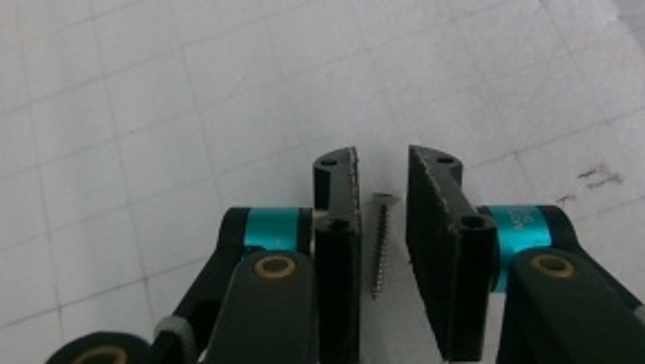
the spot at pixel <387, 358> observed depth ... 4.3 inches
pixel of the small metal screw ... <380, 244>
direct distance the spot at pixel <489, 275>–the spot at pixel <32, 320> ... 4.4 inches
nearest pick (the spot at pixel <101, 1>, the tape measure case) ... No tape measure case in view
